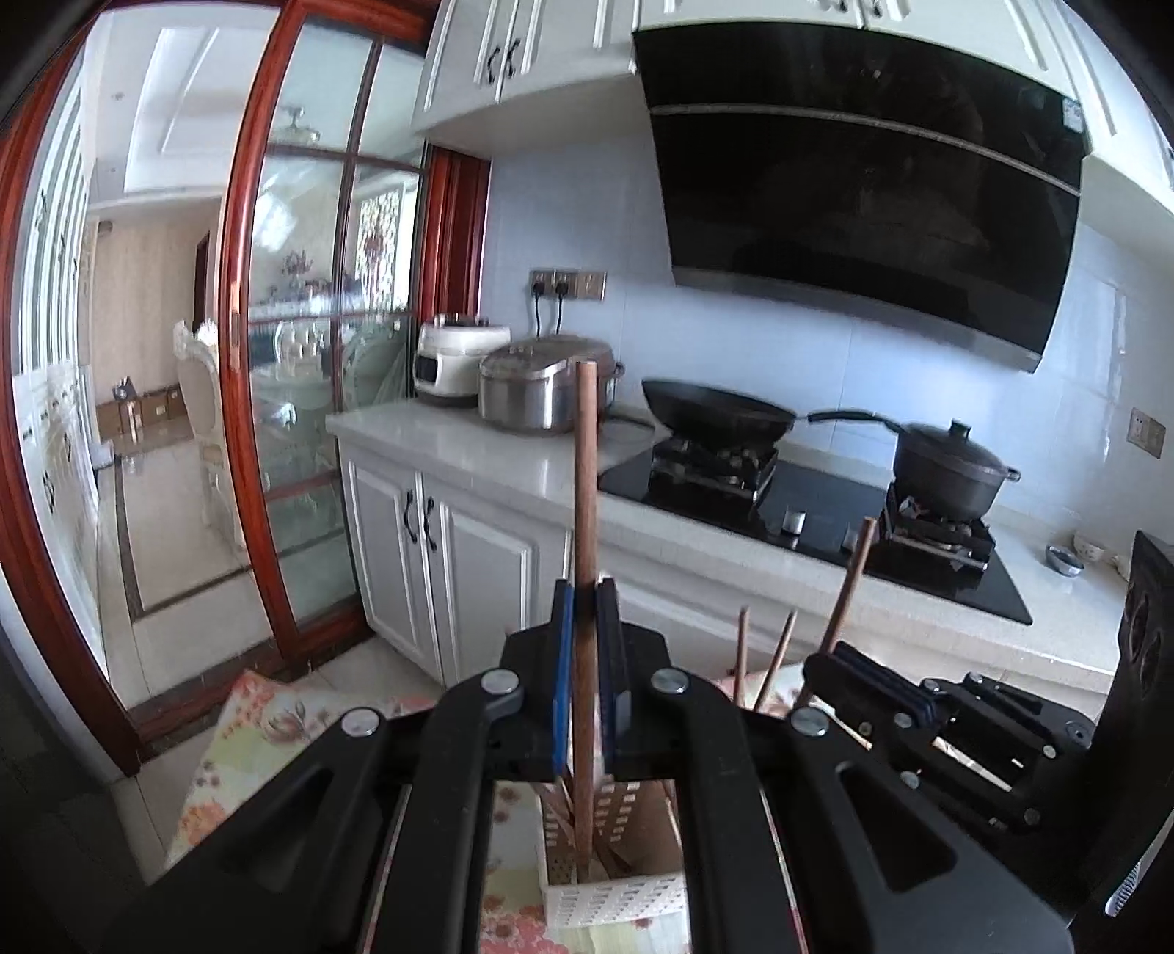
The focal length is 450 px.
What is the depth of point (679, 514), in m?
0.692
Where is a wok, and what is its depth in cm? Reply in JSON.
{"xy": [715, 419], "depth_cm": 72.8}
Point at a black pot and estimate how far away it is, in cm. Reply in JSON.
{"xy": [952, 475], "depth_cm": 55.4}
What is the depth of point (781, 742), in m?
0.064
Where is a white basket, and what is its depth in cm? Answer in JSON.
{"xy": [633, 816], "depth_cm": 24.9}
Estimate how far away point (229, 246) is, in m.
0.744
